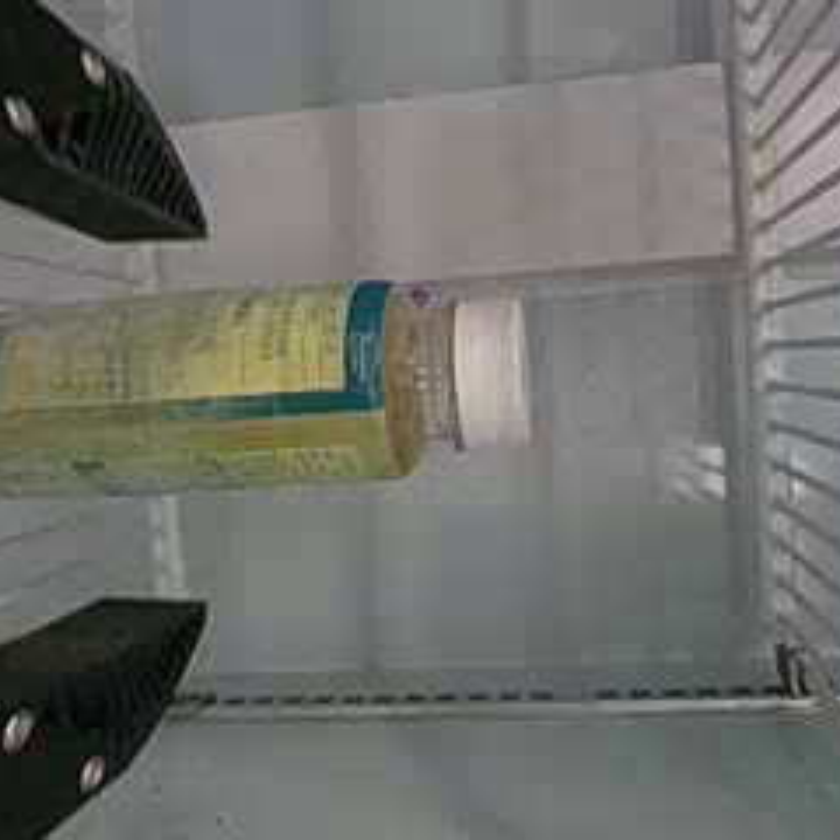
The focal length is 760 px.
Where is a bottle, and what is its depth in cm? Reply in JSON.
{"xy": [201, 390], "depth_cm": 19.1}
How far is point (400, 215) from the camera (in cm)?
34.8
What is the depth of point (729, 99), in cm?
32.6
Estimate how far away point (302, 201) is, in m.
0.353
